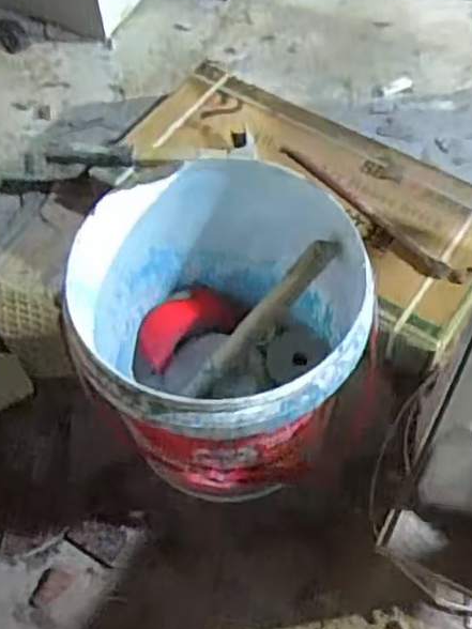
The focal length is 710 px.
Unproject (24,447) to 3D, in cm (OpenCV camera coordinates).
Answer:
(-29.5, 18.7, 99.3)

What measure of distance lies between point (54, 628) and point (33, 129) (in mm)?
845

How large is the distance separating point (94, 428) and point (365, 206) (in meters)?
0.527

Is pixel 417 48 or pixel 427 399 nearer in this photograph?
pixel 427 399

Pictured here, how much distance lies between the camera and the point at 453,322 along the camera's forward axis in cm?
103.6

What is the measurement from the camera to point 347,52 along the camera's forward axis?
1.404 metres

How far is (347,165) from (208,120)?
0.797 feet

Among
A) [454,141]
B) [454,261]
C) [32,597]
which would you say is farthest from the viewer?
[454,141]

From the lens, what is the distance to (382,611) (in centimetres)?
88.4

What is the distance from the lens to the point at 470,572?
20.05 inches

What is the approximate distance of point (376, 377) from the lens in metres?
1.022

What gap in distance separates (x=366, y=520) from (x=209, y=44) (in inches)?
37.50

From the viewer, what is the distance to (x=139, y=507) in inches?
37.72

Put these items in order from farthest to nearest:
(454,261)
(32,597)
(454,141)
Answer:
(454,141), (454,261), (32,597)

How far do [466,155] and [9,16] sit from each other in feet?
2.908

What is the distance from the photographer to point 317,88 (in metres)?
1.381

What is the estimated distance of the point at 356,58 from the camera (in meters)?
1.400

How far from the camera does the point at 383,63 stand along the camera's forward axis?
4.569 ft

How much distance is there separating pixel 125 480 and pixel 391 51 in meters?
0.969

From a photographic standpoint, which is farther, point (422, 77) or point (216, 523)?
point (422, 77)

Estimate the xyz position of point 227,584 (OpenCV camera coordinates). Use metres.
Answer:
(-0.012, 0.357, 0.913)

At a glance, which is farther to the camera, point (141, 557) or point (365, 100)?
point (365, 100)

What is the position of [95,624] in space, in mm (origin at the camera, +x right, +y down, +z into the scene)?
(-178, 394, 886)
